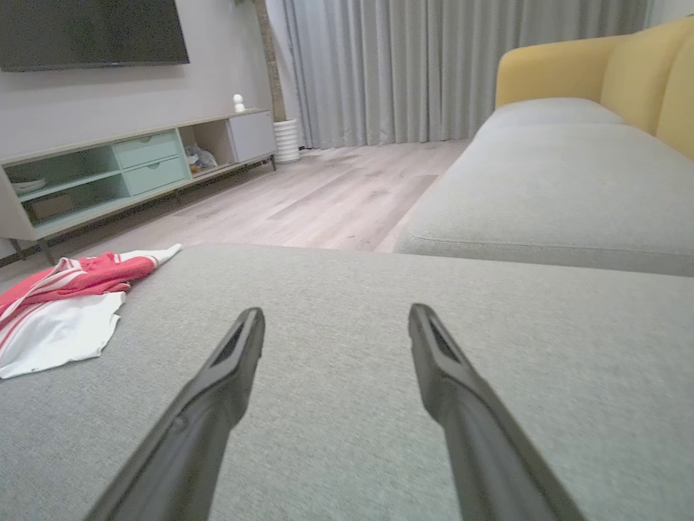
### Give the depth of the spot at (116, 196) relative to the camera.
Close to 7 feet.

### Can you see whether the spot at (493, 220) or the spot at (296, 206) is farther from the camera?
It's the spot at (296, 206).

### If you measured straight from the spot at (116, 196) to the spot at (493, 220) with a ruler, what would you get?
They're about 7 feet apart.

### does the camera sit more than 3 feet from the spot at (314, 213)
yes

